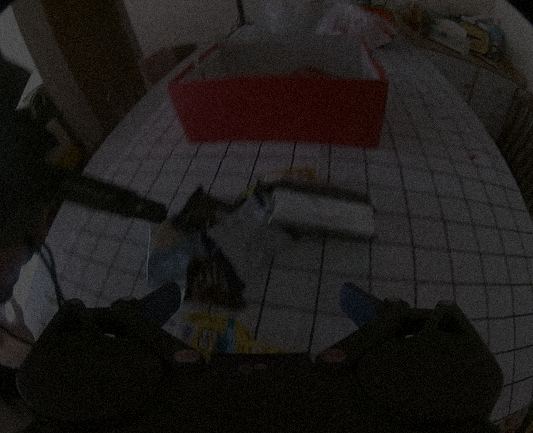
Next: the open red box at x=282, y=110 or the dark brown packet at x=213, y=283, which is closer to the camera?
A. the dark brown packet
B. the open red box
A. the dark brown packet

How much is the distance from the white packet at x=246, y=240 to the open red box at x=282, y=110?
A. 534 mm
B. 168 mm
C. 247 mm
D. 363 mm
B. 168 mm

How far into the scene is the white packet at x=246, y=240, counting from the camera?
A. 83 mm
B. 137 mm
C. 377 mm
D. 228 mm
D. 228 mm

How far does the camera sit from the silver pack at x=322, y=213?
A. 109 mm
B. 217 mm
B. 217 mm

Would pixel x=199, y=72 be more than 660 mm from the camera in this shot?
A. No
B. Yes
A. No

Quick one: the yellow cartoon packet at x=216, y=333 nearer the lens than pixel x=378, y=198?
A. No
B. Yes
B. Yes

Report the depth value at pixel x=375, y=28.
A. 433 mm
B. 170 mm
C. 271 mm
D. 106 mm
A. 433 mm

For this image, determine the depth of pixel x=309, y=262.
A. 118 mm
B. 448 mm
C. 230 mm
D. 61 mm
C. 230 mm

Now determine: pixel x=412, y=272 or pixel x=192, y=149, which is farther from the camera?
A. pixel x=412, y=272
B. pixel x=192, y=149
B. pixel x=192, y=149

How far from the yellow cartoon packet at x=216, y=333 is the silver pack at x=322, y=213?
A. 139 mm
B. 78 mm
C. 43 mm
A. 139 mm

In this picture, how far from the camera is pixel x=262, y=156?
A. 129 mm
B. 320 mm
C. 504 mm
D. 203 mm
B. 320 mm

